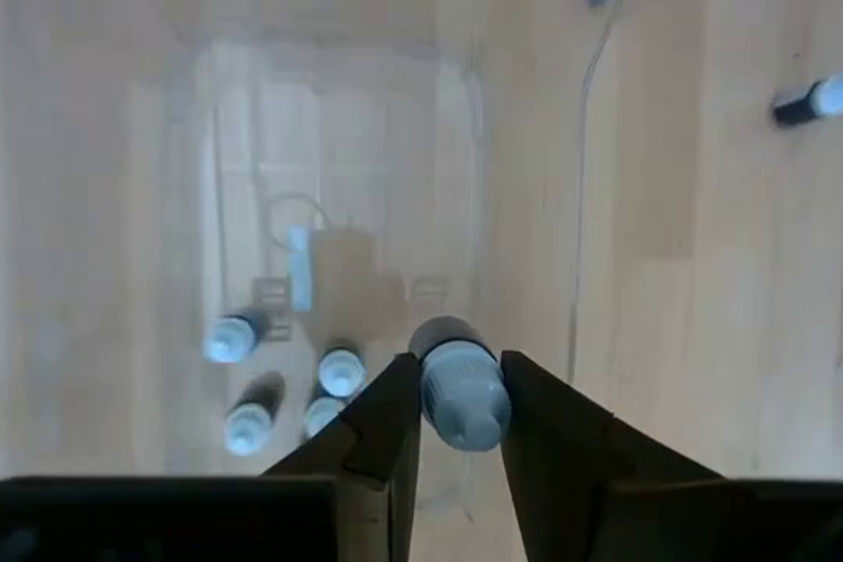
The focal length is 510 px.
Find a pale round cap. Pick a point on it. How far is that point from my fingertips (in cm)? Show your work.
Where the fingertips would meet: at (464, 374), depth ≈ 11.0 cm
Pale round cap: at (230, 342), depth ≈ 19.5 cm
Forward = object depth − fingertip depth = 19.5 − 11.0 = 8.5 cm
Right of the fingertips ≈ -8.2 cm
Down from the fingertips ≈ 0.3 cm
Total distance = √(forward² + right² + down²) = √(8.5² + (-8.2)² + 0.3²) = 11.8 cm
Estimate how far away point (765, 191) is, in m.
0.277
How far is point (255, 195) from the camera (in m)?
0.233
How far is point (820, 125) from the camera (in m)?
0.280
